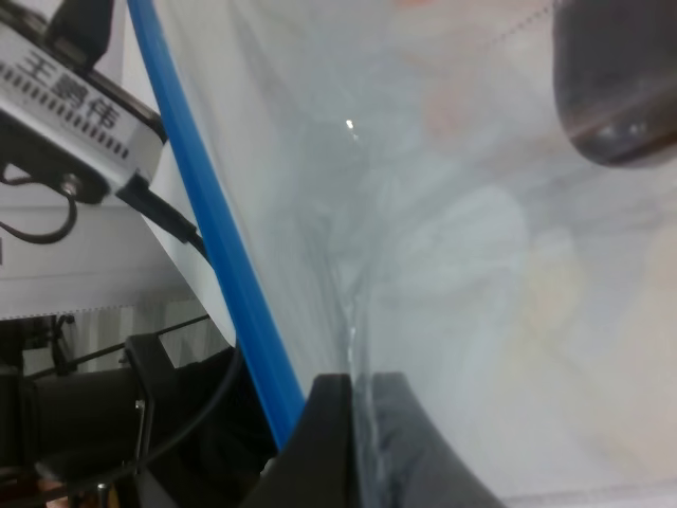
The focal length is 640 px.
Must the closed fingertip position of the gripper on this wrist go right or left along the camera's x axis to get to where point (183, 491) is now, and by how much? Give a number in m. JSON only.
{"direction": "left", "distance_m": 0.162}

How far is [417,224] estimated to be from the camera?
33.2 centimetres

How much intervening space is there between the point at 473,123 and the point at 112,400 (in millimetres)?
250

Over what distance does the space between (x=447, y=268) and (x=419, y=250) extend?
19 mm

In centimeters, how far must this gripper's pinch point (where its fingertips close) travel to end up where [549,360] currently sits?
18.3

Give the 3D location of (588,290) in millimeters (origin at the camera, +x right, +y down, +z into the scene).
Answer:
(106, 14, 269)

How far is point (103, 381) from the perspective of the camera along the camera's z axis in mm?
584

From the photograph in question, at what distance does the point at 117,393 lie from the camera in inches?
4.22

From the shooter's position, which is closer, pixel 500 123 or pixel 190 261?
pixel 500 123

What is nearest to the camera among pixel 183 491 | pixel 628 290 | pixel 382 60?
pixel 628 290

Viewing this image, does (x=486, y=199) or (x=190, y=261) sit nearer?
(x=486, y=199)

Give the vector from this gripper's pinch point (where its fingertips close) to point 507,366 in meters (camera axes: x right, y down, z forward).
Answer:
(0.073, 0.019, 0.172)

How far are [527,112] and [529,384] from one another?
12.3cm

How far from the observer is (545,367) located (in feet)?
0.922

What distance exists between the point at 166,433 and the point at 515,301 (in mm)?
459

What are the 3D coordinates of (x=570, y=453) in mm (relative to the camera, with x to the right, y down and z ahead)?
(97, 80, 265)

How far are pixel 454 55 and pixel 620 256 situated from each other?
12.9 centimetres

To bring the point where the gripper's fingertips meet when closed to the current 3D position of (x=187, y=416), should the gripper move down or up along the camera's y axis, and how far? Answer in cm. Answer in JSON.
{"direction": "down", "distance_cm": 13.3}

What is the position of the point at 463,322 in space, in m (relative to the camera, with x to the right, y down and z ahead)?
(0.062, 0.031, 0.308)

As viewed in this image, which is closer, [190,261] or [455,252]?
[455,252]

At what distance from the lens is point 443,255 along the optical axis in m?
0.321

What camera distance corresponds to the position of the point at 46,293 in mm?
1726

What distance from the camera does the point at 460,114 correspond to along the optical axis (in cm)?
31.9

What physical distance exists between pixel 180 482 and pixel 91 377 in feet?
0.528

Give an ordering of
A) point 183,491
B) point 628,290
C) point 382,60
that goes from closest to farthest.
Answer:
point 628,290 → point 382,60 → point 183,491

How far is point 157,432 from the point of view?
63.7 cm

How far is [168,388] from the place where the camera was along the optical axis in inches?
25.18
